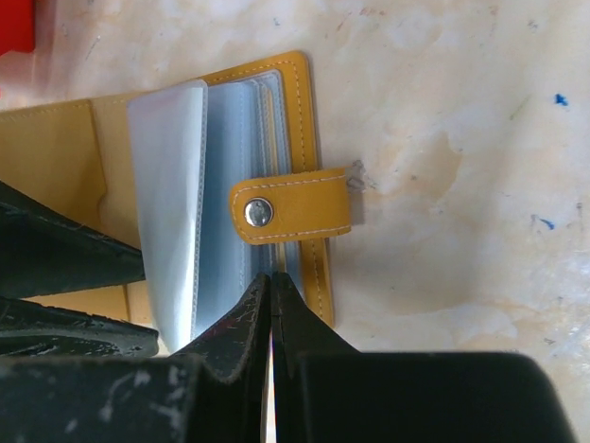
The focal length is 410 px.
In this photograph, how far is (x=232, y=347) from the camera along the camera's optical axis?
0.081 meters

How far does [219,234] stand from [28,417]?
12.7 cm

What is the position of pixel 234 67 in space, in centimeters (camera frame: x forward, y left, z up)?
(15.6, 2.3, 5.9)

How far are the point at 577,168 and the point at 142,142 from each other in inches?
5.77

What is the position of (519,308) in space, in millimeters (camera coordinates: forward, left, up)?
(125, -68, -26)

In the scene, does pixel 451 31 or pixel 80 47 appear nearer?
pixel 451 31

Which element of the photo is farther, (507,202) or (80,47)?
(80,47)

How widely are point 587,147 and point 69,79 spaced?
0.219 meters

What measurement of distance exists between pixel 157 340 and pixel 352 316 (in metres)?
0.073

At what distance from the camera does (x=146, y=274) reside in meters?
0.165

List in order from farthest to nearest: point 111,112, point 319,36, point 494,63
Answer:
point 111,112 > point 319,36 > point 494,63

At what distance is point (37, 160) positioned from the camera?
181 mm

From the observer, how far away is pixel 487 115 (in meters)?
0.122

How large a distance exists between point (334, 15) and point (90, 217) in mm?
135

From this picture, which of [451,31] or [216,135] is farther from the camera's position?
[216,135]

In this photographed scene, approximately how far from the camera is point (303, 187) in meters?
0.133

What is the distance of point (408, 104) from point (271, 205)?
55 millimetres

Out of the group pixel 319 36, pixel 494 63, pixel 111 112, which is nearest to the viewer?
pixel 494 63

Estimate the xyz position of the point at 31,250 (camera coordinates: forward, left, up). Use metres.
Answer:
(0.152, 0.100, -0.011)

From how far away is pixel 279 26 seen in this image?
147mm

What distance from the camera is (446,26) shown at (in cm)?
12.3

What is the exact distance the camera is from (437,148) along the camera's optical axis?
129 millimetres

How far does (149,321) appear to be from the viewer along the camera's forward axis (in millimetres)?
188
